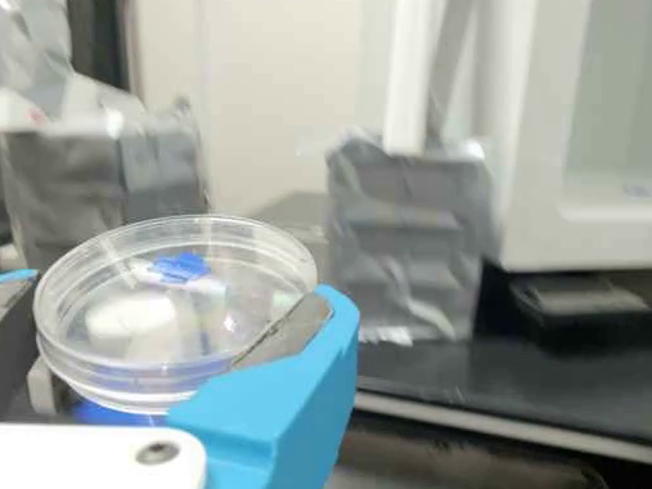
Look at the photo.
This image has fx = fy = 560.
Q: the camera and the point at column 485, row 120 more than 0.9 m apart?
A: no
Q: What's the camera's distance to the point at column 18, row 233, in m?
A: 0.418 m
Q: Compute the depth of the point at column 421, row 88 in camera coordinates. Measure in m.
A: 0.313 m
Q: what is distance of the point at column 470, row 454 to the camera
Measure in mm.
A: 280 mm
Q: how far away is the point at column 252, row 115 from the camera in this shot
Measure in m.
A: 1.320 m
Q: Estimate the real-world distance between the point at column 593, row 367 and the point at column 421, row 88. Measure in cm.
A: 18.5 cm
